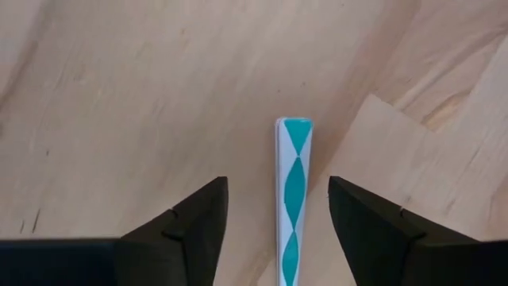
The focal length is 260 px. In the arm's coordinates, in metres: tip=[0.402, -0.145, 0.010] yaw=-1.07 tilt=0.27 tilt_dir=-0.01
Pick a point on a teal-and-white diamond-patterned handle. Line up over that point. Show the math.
Teal-and-white diamond-patterned handle: pixel (294, 128)
Where the gripper would land: (277, 186)
Gap right in the picture ≈ 0.006 m
Gap up in the picture ≈ 0.026 m
Picture right, in the arm's axes = (cos(yaw), sin(yaw)) = (cos(-1.07), sin(-1.07)) = (0.480, -0.877)
Picture up, in the arm's axes = (-sin(yaw), cos(yaw)) = (0.877, 0.480)
Move = gap right × picture right + gap up × picture up = 0.006 × (0.480, -0.877) + 0.026 × (0.877, 0.480) = (0.026, 0.007) m
New position = tip + move = (0.402, -0.145) + (0.026, 0.007) = (0.428, -0.138) m
Length of the move = √(0.026² + 0.007²) = 0.027 m
Lined up before the move (within 0.02 m)? 0.027 ≥ 0.02, so no
